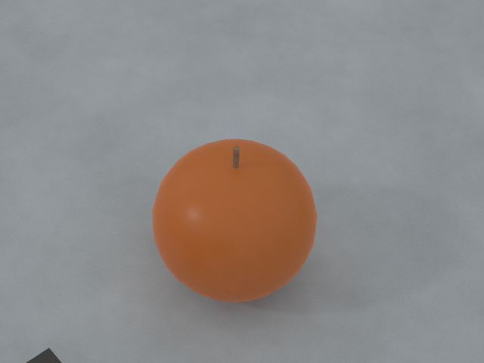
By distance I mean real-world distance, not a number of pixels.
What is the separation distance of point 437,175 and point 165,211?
6.28 inches

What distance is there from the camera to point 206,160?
1.131 ft

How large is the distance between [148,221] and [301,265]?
0.291 ft

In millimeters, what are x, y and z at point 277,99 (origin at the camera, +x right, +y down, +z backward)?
(20, -46, -470)

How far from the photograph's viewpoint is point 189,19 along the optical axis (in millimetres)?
521

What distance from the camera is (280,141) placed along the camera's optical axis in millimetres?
446

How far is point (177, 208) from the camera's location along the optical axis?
33.8 centimetres

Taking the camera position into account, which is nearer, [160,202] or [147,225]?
[160,202]

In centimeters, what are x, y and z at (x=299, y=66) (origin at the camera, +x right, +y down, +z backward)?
(3.3, -6.7, -49.1)

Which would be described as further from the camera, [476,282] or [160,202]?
[476,282]

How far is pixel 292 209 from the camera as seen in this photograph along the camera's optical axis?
0.339 metres

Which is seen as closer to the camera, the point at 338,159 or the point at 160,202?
the point at 160,202

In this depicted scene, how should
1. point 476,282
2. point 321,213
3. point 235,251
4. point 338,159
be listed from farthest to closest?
1. point 338,159
2. point 321,213
3. point 476,282
4. point 235,251

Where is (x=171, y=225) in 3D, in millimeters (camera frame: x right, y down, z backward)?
(-29, 18, -340)

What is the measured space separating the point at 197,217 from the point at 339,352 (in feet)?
0.285

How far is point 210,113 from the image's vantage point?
46.1cm

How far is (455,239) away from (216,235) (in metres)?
0.134

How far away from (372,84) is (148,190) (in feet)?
0.489

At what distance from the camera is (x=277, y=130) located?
453mm

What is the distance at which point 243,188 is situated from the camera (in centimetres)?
33.4

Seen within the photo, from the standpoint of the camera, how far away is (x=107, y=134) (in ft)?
1.468

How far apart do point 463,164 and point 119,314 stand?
195 mm

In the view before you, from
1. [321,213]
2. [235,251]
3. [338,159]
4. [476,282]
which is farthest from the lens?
[338,159]
